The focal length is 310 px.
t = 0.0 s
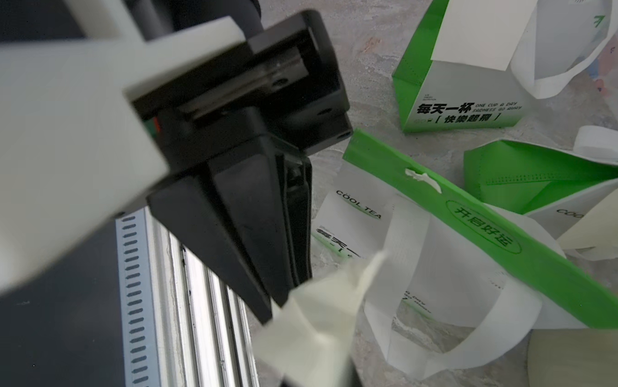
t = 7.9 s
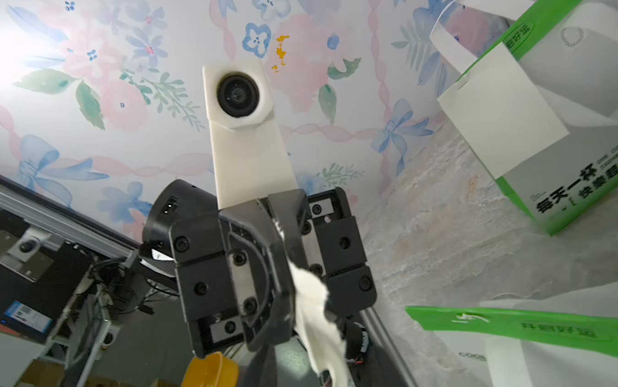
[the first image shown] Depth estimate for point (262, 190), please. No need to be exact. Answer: 10 centimeters
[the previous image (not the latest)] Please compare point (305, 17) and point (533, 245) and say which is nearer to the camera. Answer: point (305, 17)
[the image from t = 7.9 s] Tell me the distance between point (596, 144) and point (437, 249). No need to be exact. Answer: 30 centimeters
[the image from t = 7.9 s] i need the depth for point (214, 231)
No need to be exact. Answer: 16 centimeters
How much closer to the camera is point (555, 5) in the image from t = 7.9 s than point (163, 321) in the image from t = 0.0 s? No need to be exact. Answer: 10 centimeters
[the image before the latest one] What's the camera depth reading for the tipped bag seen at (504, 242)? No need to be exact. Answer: 19 centimeters
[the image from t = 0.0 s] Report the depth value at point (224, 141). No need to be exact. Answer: 10 centimeters
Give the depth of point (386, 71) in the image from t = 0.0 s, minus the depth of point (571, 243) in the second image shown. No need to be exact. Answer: 12 centimeters
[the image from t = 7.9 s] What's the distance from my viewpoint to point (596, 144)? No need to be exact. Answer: 37 centimeters
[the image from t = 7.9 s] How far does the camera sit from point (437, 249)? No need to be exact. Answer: 59 centimeters
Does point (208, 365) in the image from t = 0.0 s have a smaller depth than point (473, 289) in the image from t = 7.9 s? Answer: yes
